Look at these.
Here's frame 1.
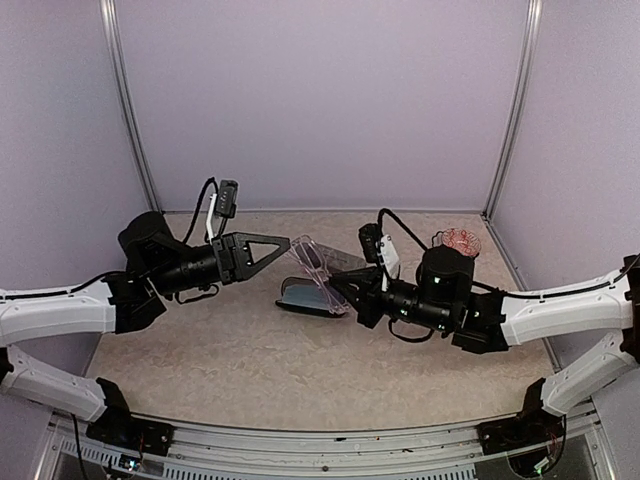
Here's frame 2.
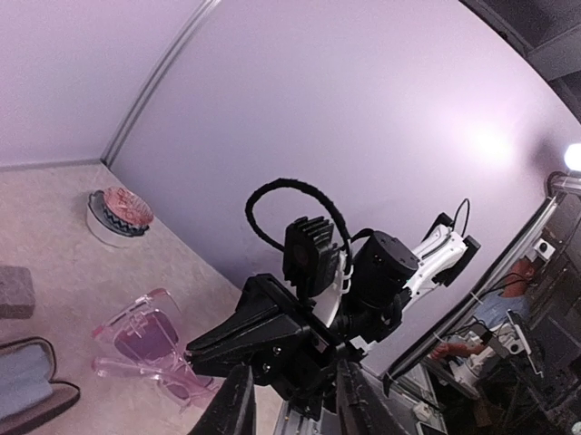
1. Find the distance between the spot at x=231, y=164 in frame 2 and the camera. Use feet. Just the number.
2.6
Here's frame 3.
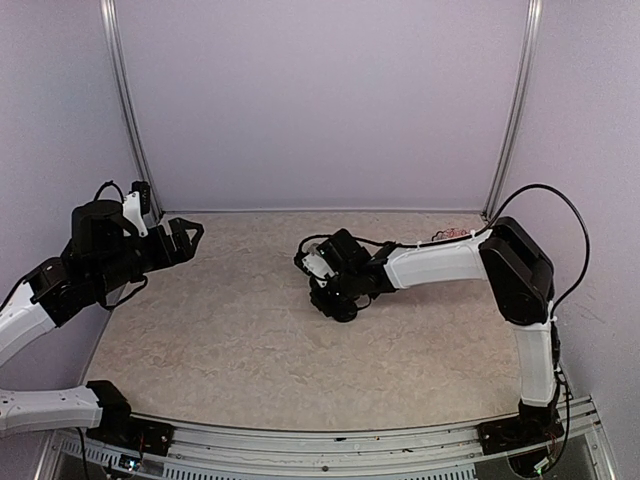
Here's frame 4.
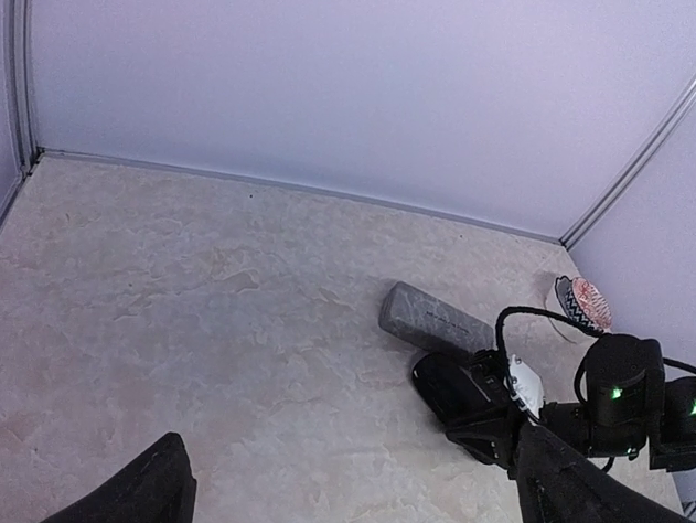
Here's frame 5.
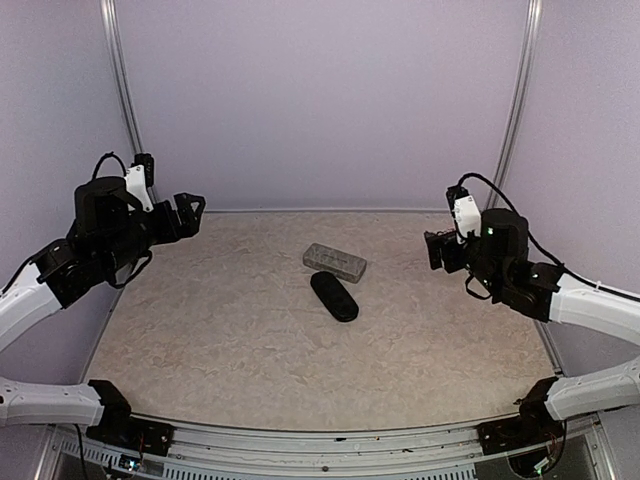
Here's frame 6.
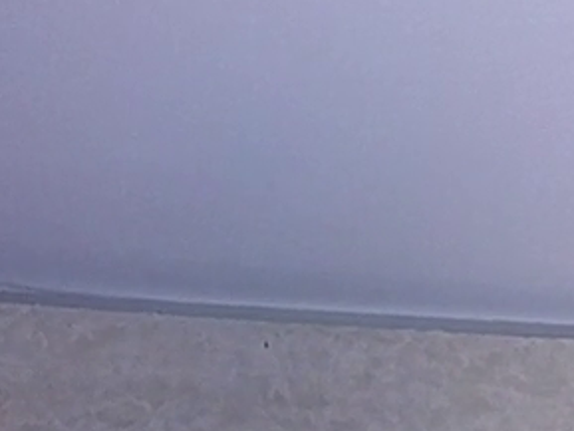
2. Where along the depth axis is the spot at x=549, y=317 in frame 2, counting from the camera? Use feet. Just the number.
9.8
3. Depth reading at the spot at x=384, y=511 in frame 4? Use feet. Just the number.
1.1
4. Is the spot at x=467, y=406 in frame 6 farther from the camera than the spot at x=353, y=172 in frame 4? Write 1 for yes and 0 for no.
0
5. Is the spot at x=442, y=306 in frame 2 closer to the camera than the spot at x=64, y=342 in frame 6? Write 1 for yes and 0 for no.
0
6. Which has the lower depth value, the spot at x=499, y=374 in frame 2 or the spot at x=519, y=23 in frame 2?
spot at x=519, y=23 in frame 2
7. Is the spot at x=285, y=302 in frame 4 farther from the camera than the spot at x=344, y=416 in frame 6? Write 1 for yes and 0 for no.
0
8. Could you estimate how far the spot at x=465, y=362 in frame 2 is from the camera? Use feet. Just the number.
4.0
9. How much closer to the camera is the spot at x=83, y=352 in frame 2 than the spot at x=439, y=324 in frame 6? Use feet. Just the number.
1.1
